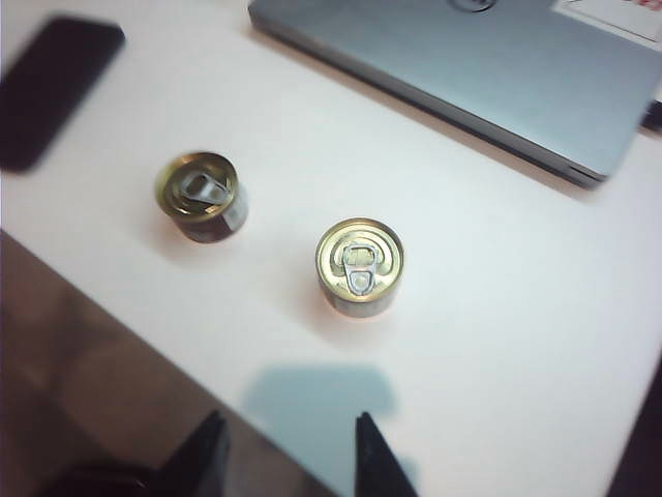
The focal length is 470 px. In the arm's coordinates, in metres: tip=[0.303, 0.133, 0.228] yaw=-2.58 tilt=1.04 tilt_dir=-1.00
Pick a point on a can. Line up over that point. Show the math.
Can: pixel (359, 254)
Spot straight below the gripper: (329, 473)
Error right in the picture ≈ 0.017 m
Error up in the picture ≈ 0.121 m
Picture right, in the arm's axes = (cos(yaw), sin(yaw)) = (cos(-2.58), sin(-2.58)) = (-0.846, -0.533)
Picture up, in the arm's axes = (-sin(yaw), cos(yaw)) = (0.533, -0.846)
Move = error right × picture right + error up × picture up = 0.017 × (-0.846, -0.533) + 0.121 × (0.533, -0.846) = (0.050, -0.111) m
Goal = tip + move = (0.303, 0.133) + (0.050, -0.111) = (0.353, 0.022) m
Length of the move = √(0.050² + (-0.111)²) = 0.122 m
Lined up before moving (within 0.02 m)? 0.122 ≥ 0.02, so no
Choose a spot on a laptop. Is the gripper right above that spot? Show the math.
Laptop: pixel (541, 82)
Spot straight below the gripper: (329, 473)
Error right in the picture ≈ 0.156 m
Error up in the picture ≈ 0.272 m
Picture right, in the arm's axes = (cos(yaw), sin(yaw)) = (cos(-2.58), sin(-2.58)) = (-0.846, -0.533)
Picture up, in the arm's axes = (-sin(yaw), cos(yaw)) = (0.533, -0.846)
Move = error right × picture right + error up × picture up = 0.156 × (-0.846, -0.533) + 0.272 × (0.533, -0.846) = (0.013, -0.313) m
Goal = tip + move = (0.303, 0.133) + (0.013, -0.313) = (0.316, -0.180) m
Length of the move = √(0.013² + (-0.313)²) = 0.313 m
Lined up (within 0.02 m)? 0.313 ≥ 0.02, so no
